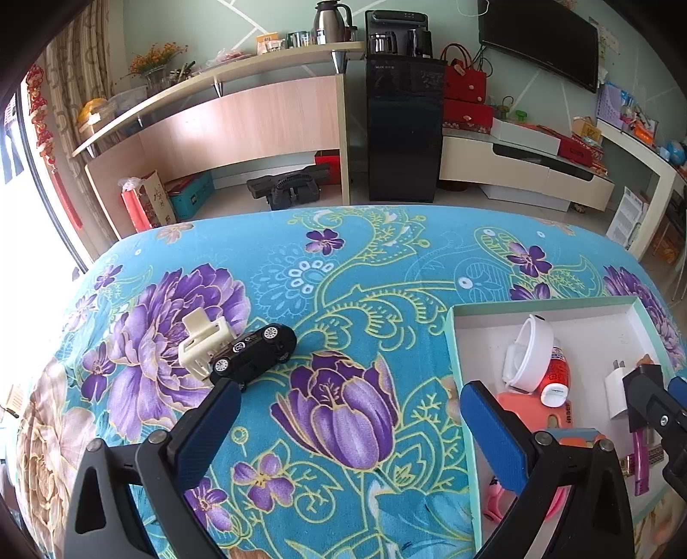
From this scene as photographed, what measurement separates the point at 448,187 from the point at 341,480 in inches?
55.80

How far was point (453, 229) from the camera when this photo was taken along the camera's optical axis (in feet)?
0.963

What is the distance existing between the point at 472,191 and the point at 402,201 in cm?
46.7

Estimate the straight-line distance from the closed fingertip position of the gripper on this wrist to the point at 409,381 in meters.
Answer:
0.077

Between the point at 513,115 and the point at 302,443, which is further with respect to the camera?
the point at 513,115

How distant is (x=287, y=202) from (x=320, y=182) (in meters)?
0.240

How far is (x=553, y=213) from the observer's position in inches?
45.90

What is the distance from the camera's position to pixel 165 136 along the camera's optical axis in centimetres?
97.5

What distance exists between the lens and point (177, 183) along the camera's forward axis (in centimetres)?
118.2

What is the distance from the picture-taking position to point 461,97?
92.2cm

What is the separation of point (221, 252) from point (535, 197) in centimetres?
158.8

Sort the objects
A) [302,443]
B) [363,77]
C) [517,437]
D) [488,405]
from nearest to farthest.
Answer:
[517,437], [488,405], [302,443], [363,77]

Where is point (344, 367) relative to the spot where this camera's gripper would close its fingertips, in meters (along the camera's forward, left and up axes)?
(0.068, 0.003, -0.014)

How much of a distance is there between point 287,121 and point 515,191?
1.247 meters

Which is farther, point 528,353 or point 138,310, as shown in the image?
point 138,310

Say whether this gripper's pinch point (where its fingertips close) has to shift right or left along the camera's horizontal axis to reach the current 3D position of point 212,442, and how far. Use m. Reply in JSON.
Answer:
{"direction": "left", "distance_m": 0.050}

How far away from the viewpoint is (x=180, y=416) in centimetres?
16.8

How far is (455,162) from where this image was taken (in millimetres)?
1034

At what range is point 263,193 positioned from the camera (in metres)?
1.077

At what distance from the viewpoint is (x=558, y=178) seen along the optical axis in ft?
3.203

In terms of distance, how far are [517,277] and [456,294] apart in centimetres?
8.4

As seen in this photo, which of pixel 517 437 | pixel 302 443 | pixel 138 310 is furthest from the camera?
pixel 138 310

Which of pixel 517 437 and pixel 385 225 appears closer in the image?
pixel 517 437

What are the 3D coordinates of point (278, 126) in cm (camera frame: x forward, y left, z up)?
(104.1, 33.9, 86.0)

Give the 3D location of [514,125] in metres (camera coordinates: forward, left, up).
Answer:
(0.873, -0.806, 0.861)

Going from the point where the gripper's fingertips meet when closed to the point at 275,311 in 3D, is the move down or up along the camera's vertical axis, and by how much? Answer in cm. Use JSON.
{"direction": "up", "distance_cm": 2.8}

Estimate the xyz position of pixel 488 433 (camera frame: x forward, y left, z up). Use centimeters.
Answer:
(8.0, -5.2, -4.9)
